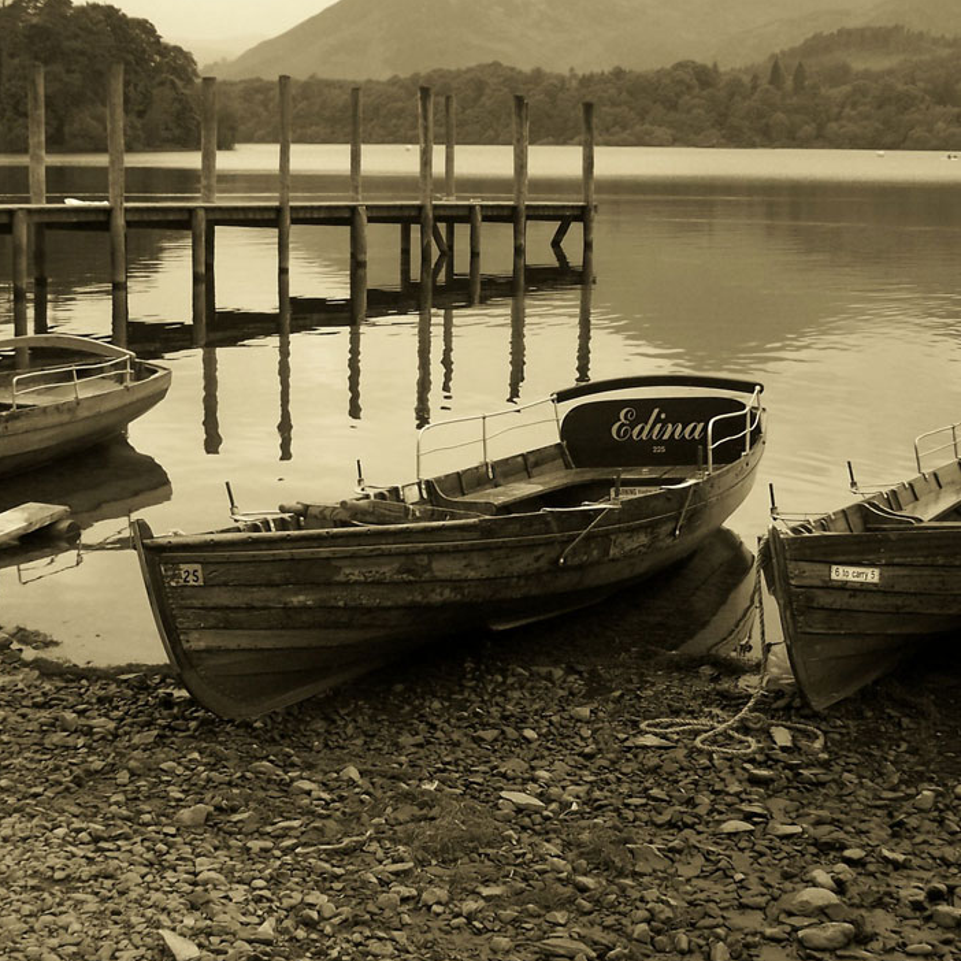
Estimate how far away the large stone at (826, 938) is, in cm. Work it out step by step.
Endpoints: (797, 941), (855, 931)
True size ~ 30.6 cm
Size in pixels = sqrt((855 - 797)**2 + (941 - 931)**2) = 59 px
Focal length ~ 1530 px
Depth = focal length * true size / size in pixels = 1530 * 30.6 / 59 = 793.5 cm
